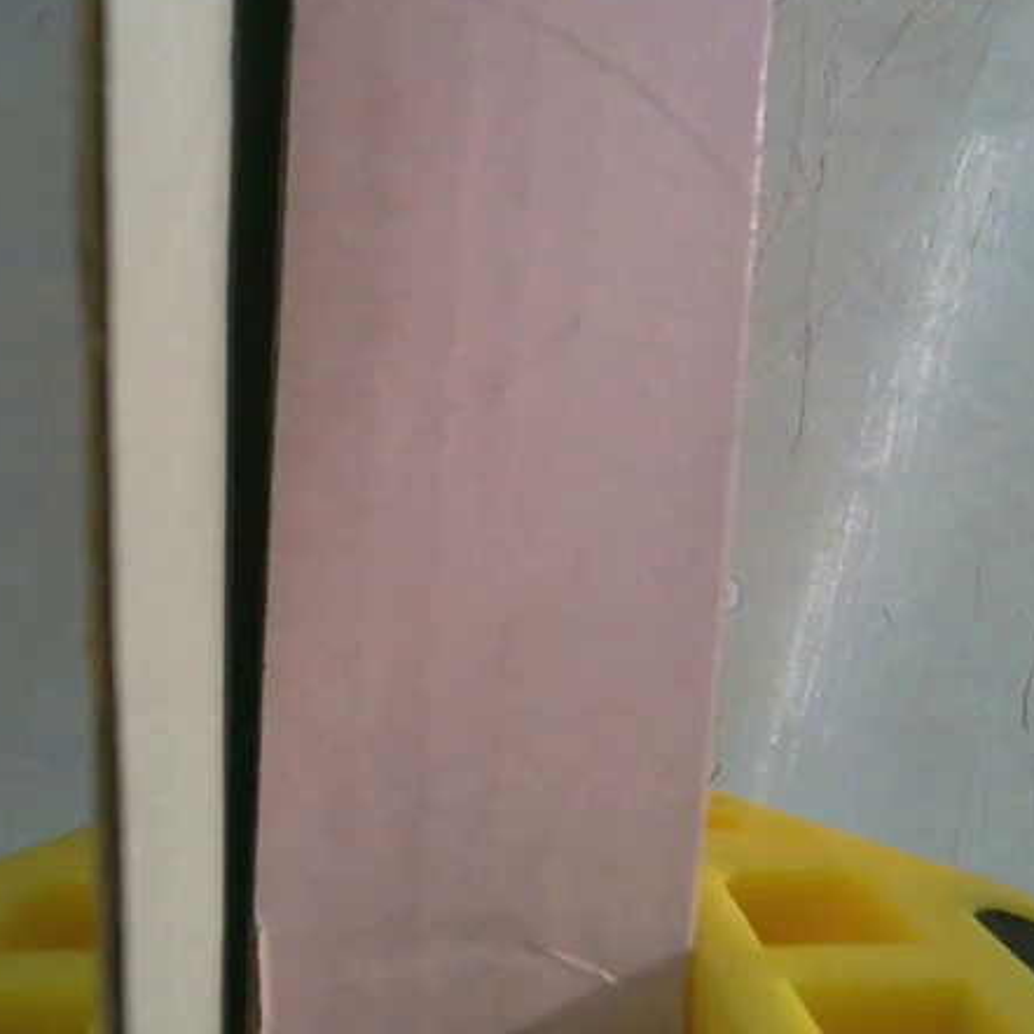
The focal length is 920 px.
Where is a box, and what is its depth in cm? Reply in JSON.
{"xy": [508, 450], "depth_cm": 5.8}
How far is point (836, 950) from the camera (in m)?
0.059
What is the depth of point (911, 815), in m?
0.194
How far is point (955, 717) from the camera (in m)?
0.193
